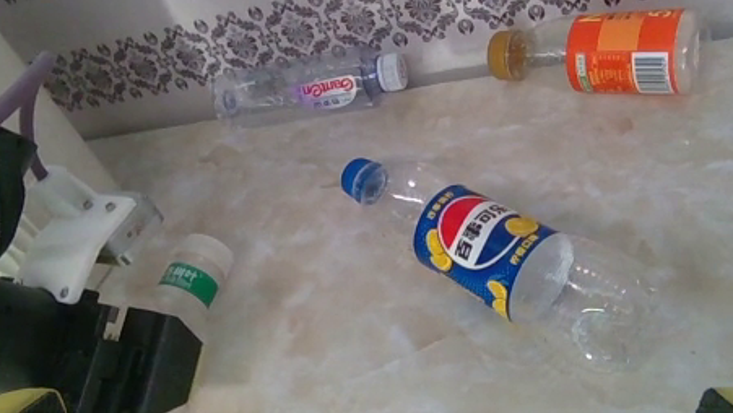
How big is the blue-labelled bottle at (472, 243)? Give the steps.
True size: about 22.2 cm
Opposite edges: (342, 178), (645, 330)
Size in pixels = sqrt((645 - 342)^2 + (330 - 178)^2) = 339 px
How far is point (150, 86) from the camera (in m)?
0.667
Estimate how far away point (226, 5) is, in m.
0.576
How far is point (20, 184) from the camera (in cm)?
29.2
